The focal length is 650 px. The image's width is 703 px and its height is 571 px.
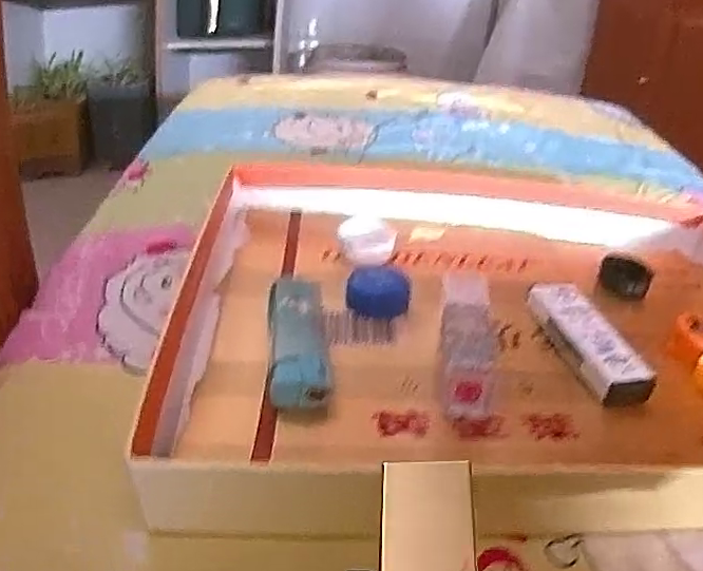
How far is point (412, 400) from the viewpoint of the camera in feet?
0.800

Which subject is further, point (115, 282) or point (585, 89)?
point (585, 89)

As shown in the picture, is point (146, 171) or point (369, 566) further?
point (146, 171)

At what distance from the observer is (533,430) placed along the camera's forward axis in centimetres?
22.8

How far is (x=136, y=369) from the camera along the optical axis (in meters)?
0.261

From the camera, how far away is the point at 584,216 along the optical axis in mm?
380

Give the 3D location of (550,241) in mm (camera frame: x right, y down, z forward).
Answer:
(117, -29, 377)

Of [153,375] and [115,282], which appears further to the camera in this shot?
[115,282]

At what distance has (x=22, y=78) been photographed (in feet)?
5.813

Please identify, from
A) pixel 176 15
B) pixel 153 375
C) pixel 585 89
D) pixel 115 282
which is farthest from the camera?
pixel 176 15

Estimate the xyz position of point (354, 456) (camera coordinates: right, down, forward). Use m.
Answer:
(0.000, 0.055, 0.206)

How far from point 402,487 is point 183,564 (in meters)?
0.098

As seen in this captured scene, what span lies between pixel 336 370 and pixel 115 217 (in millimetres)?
206

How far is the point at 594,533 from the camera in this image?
0.647 ft

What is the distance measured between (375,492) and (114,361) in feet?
0.461

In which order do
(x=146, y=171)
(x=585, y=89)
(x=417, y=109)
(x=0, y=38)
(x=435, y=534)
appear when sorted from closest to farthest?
(x=435, y=534)
(x=0, y=38)
(x=146, y=171)
(x=417, y=109)
(x=585, y=89)

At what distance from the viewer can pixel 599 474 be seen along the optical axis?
0.181m

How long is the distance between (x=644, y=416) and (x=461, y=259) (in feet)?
0.458

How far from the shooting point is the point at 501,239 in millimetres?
374

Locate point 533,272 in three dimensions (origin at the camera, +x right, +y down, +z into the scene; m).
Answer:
(0.098, -0.008, 0.344)

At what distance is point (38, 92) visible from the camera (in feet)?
5.685

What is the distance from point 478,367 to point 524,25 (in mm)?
1519

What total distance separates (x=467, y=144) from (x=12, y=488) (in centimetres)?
43.2
